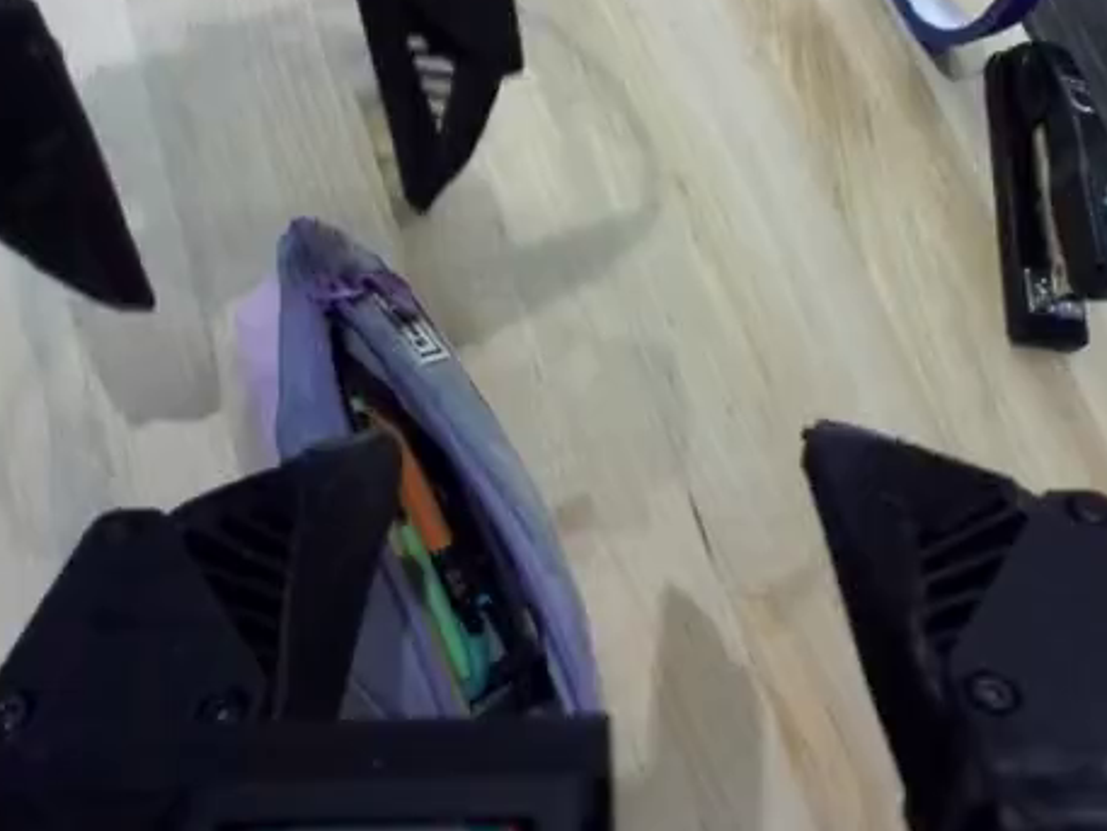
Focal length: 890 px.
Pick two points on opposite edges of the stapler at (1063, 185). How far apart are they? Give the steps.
Actual size: about 17.3 cm
Endpoints: (1051, 45), (1077, 347)
Size in the image = sqrt((1077 - 1051)^2 + (347 - 45)^2) = 303 px
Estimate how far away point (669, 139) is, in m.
0.465
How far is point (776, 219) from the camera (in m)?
0.462
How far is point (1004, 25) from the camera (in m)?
0.486
